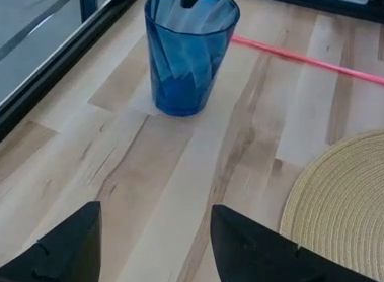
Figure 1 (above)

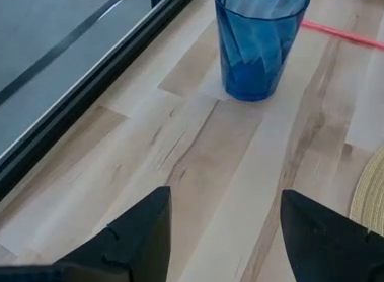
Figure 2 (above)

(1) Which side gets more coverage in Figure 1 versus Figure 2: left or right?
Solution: right
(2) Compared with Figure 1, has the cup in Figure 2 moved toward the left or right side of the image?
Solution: right
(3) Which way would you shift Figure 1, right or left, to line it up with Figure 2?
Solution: right
